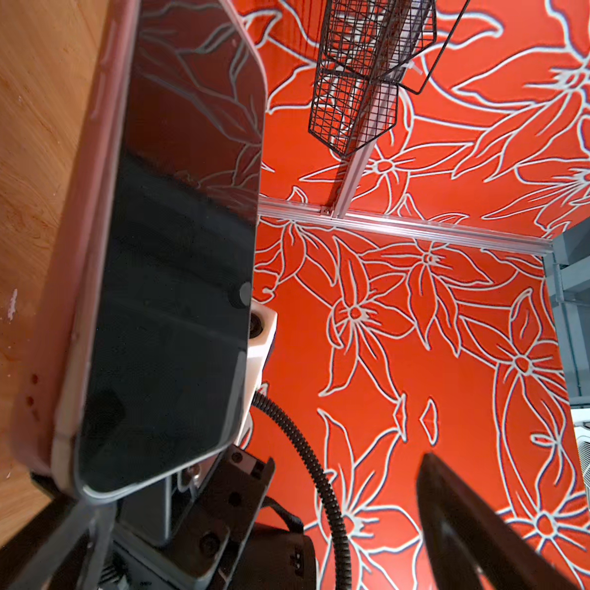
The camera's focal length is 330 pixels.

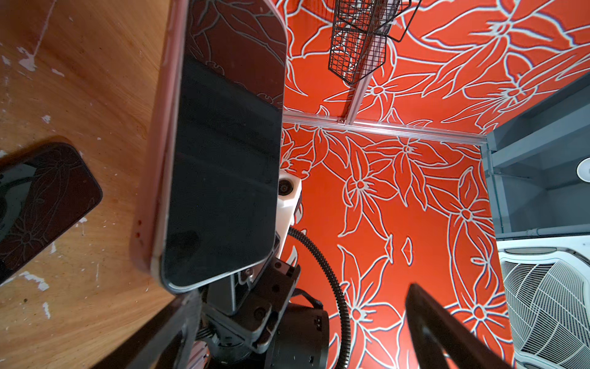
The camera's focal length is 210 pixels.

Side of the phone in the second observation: left.
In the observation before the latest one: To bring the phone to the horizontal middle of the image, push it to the right.
